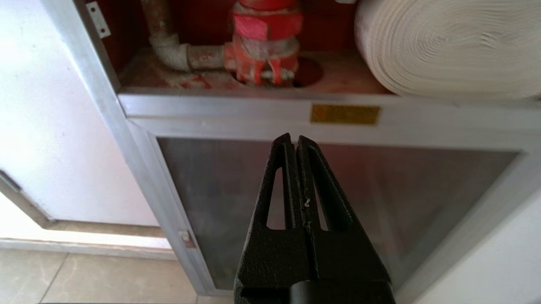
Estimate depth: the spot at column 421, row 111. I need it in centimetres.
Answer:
38.3
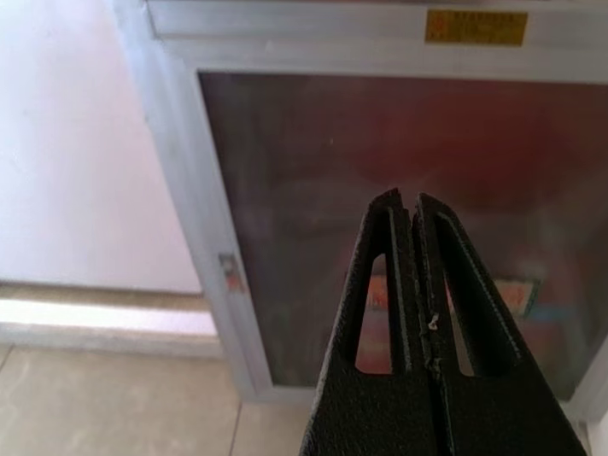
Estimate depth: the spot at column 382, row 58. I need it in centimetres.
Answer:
54.6
